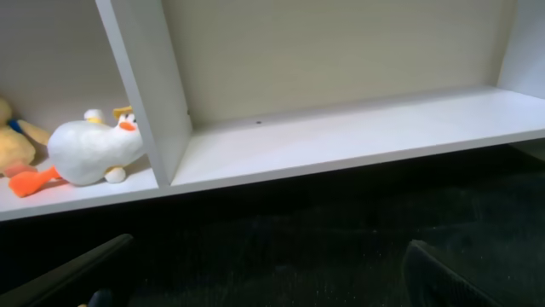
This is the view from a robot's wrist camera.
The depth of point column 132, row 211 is 43.2cm.
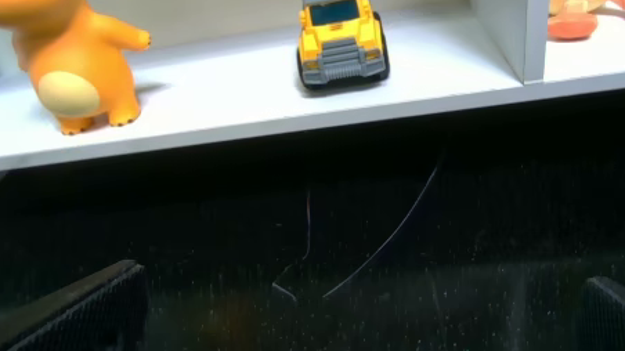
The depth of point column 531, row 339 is 23.5cm.
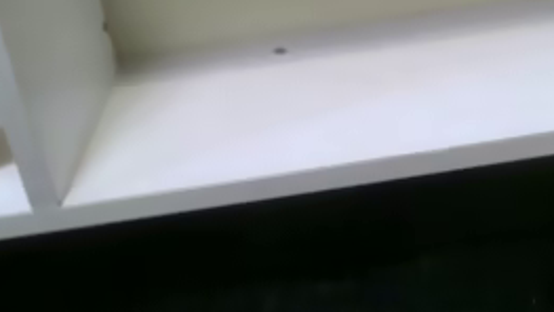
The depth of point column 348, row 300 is 37.0cm.
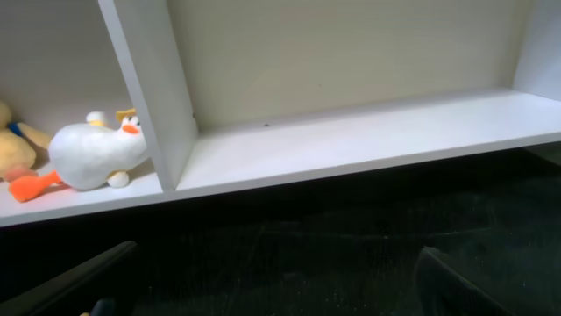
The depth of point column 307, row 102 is 44.7cm.
